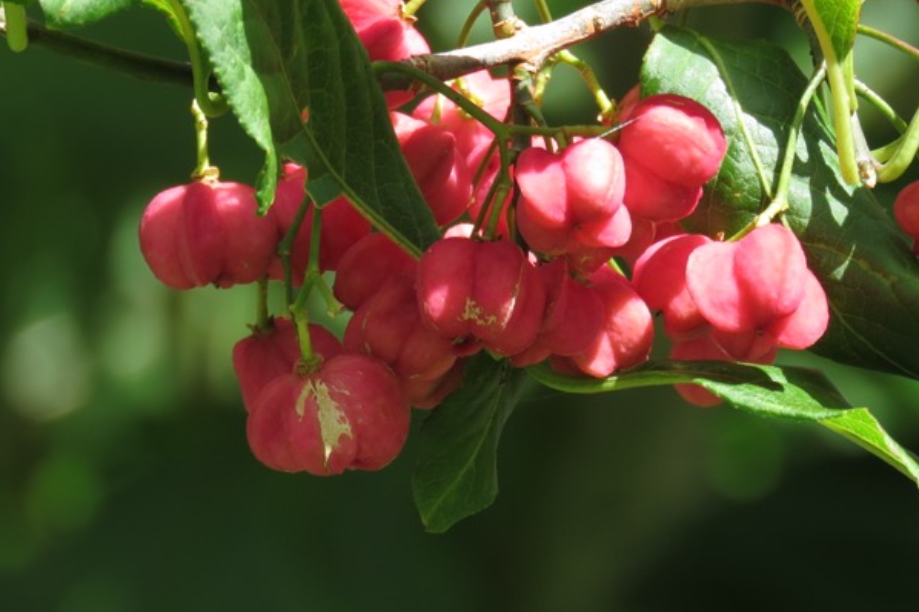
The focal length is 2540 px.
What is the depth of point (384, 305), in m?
0.228
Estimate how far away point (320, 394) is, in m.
0.226
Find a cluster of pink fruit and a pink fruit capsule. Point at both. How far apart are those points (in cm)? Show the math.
Cluster of pink fruit: at (486, 263), depth ≈ 22.1 cm
Pink fruit capsule: at (206, 236), depth ≈ 23.2 cm
Difference in the image plane ≈ 2.6 cm
Depth difference = 23.2 - 22.1 = 1.1 cm
Straight-line distance = sqrt(difference in the image plane^2 + depth difference^2) = sqrt(2.6^2 + 1.1^2) = 2.8 cm
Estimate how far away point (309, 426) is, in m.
0.225
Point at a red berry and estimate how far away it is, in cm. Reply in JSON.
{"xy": [331, 419], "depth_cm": 22.5}
